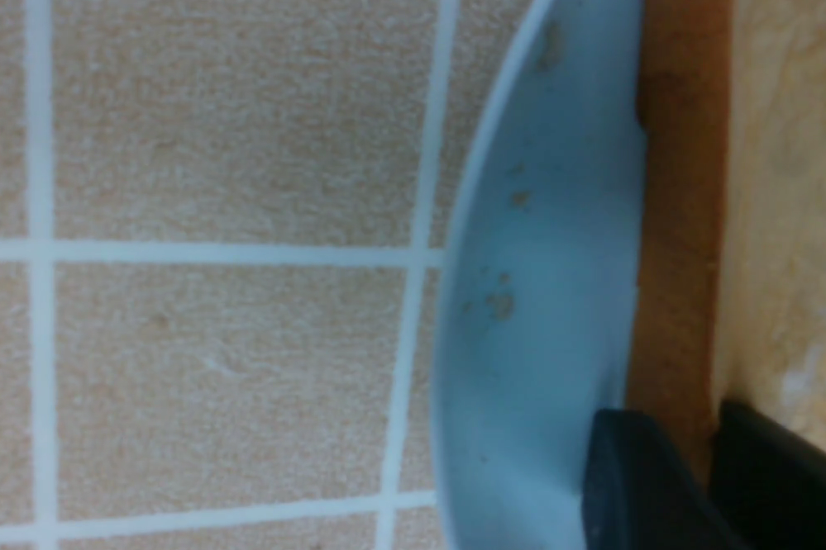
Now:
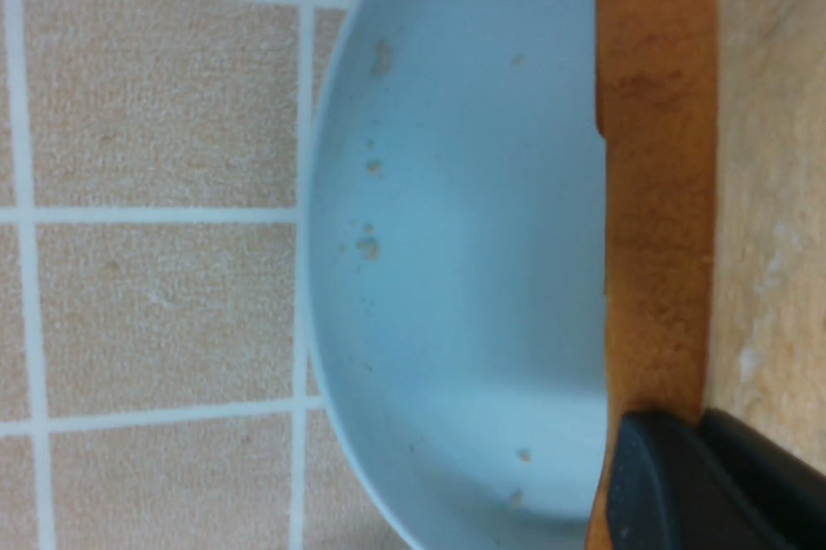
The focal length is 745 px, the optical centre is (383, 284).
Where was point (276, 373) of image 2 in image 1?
[362, 463]
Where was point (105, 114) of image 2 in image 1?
[162, 110]
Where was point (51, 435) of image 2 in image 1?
[61, 543]
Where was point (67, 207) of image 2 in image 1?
[100, 240]
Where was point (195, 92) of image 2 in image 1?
[290, 84]
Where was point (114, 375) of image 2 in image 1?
[151, 465]
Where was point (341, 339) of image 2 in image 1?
[454, 426]
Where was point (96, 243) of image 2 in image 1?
[138, 290]
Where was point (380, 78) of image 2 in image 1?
[542, 78]
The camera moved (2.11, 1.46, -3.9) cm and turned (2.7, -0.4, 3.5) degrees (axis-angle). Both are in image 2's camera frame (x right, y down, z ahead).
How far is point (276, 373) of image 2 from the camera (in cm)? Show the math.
Same point in image 1: (362, 463)
Lens distortion: small
Without the rotation = (362, 463) rotated by (-2.7, 0.4, -3.5) degrees = (379, 501)
Parallax in y = 501 - 373 = 128 px
Pixels from centre = 501 - 284 = 217 px
Depth = (focal length * move down - pixels from centre * move ahead) / parallax = (745 * 1.46 - 217 * (-3.9)) / 128 = (1087.7 - (-846.3)) / 128 = 1934 / 128 = 15.1 cm
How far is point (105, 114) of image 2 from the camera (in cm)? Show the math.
Same point in image 1: (162, 110)
Lens distortion: small
Without the rotation = (162, 110) rotated by (-2.7, 0.4, -3.5) degrees = (161, 160)
Parallax in x = 161 - 105 = 56 px
Pixels from centre = 161 - 383 = -222 px
Depth = (focal length * move right - pixels from centre * move ahead) / parallax = (745 * 2.11 - (-222) * (-3.9)) / 56 = (1571.95 - 865.8) / 56 = 706.15 / 56 = 12.6 cm
